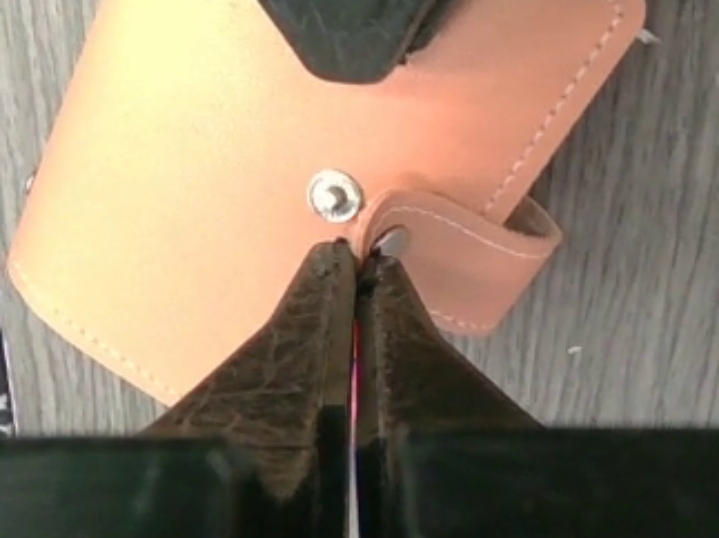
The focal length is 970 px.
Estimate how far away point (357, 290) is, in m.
0.13
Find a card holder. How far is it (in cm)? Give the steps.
Position in the image: (225, 161)
Opposite edges: (80, 55), (559, 235)
Size in the image = √((559 - 80)² + (235 - 55)²) = 512 px
Real size ≈ 8.4 cm
Distance from the camera = focal length × real size / size in the image = 970 × 8.4 / 512 = 15.9 cm
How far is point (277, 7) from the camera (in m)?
0.13
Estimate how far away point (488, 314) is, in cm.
15.6
